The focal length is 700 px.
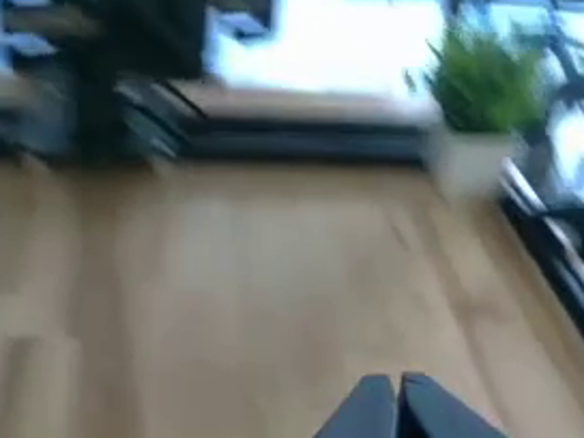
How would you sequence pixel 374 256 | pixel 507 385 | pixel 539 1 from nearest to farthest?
pixel 507 385
pixel 374 256
pixel 539 1

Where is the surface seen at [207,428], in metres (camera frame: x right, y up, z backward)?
(-0.051, -0.126, -0.411)

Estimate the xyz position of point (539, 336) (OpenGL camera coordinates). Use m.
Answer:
(0.188, -0.088, -0.508)

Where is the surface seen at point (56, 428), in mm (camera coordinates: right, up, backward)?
(-136, -122, -401)

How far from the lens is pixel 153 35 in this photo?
0.415 m

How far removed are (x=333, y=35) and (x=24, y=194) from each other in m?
2.629

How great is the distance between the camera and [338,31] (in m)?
3.123

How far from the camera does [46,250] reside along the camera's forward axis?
53.6 cm

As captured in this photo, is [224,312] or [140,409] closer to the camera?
[140,409]

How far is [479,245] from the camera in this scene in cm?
59.7

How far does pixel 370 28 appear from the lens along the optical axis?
315.9cm

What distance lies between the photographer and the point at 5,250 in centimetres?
53.1

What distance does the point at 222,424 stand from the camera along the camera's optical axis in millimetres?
415

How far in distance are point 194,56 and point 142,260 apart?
182 millimetres

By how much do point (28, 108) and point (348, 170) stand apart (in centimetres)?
30.7

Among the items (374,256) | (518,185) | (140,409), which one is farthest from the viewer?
(518,185)

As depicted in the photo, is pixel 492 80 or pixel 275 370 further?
pixel 492 80

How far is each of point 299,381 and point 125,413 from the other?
0.111 metres

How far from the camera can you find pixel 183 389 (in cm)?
43.4

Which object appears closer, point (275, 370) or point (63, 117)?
point (275, 370)

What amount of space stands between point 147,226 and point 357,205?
0.616ft

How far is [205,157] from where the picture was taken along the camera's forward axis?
0.671 metres

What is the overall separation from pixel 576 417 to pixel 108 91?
456mm
